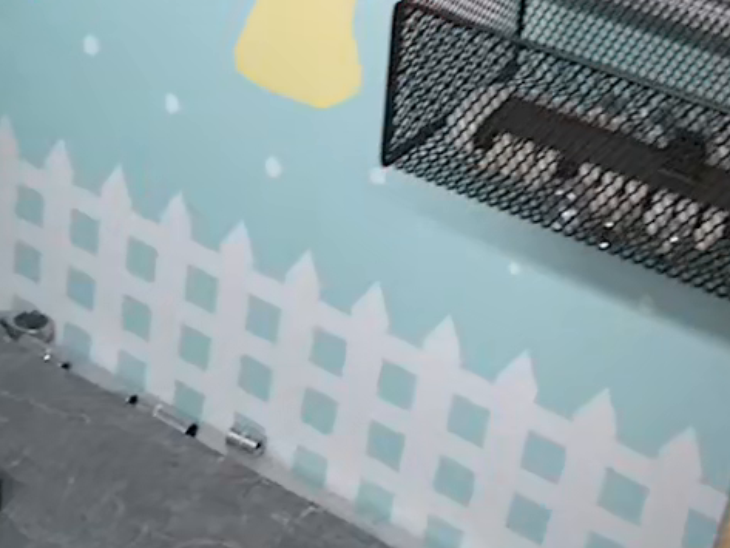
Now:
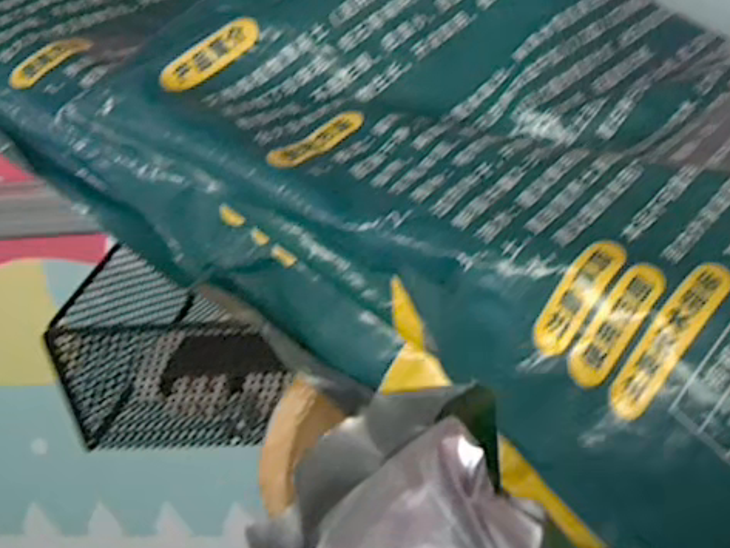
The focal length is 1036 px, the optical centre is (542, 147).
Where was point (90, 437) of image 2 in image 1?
[387, 152]
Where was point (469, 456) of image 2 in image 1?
moved
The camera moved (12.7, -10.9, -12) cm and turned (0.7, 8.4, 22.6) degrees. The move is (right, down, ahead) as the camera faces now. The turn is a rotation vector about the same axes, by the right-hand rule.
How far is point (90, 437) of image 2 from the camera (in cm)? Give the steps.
In image 1: (387, 152)
Lens distortion: small, but non-square pixels can throw off triangulation
Depth by eye: about 61.2 cm
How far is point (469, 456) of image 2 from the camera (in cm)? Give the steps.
In image 1: it moved, so can't triangulate
Depth by eye: about 10.5 cm
